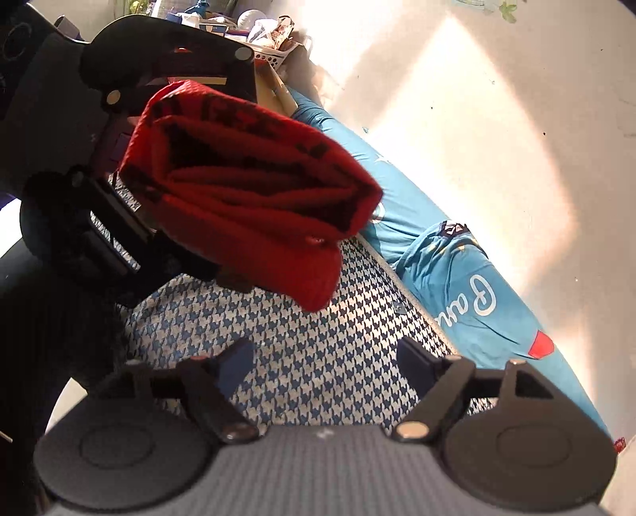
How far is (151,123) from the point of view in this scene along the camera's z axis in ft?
0.272

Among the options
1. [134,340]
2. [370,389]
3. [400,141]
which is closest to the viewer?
[134,340]

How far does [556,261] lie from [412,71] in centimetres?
57.6

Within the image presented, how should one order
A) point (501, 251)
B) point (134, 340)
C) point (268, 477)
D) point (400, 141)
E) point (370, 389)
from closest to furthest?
point (268, 477), point (134, 340), point (370, 389), point (501, 251), point (400, 141)

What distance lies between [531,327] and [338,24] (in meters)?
1.024

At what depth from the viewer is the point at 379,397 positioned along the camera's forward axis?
43.3 centimetres

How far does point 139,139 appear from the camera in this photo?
0.273 ft

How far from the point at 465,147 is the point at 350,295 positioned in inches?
16.87

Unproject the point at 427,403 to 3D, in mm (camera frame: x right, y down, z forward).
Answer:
(27, 34, 68)

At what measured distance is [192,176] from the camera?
0.300ft

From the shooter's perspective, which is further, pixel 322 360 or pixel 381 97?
pixel 381 97

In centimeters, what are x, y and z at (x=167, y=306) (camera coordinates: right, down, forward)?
(-22.2, 4.7, 37.6)

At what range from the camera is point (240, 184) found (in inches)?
3.73

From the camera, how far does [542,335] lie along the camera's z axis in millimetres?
467

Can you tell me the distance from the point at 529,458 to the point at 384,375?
45.4cm

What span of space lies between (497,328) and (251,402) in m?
0.460

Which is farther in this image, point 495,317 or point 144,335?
point 495,317

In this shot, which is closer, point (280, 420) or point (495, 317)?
point (280, 420)

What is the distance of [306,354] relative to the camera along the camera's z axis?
0.436 metres

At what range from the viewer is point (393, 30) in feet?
1.974

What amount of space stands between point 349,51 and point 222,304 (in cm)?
81.7

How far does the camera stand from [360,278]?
1.991 ft

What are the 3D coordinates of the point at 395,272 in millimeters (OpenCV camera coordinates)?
(157, -2, 650)
